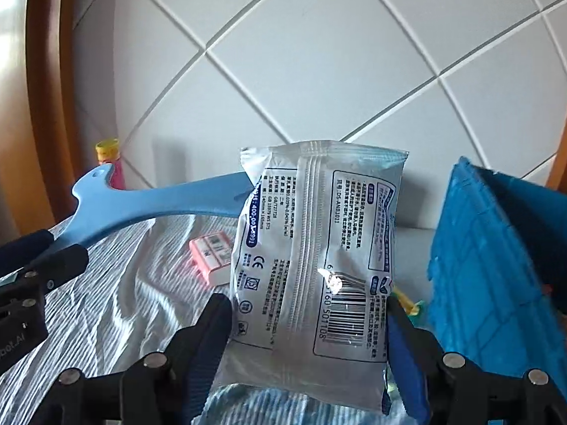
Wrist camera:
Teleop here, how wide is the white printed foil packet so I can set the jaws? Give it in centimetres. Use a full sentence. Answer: The width of the white printed foil packet is 6.4 cm.
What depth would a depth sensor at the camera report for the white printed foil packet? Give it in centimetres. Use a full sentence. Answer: From where the picture was taken, the white printed foil packet is about 11.7 cm away.
